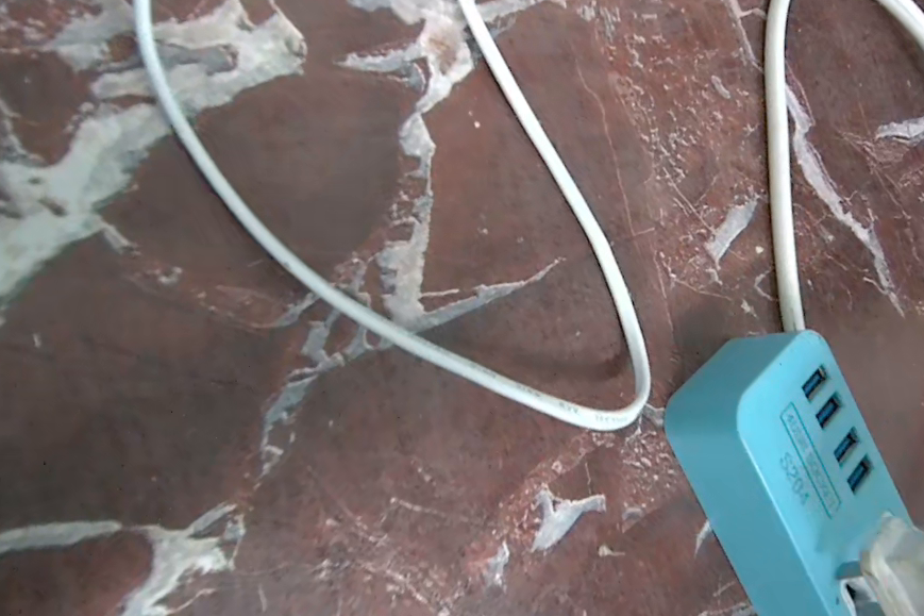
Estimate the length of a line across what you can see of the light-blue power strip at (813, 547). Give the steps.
True span: about 5.7 cm
Edges: (741, 583), (903, 503)
Span in pixels = sqrt((903 - 741)^2 + (583 - 503)^2) = 181 px
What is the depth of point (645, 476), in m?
0.21
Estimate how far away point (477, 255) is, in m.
0.20
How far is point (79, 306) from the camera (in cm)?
14.4
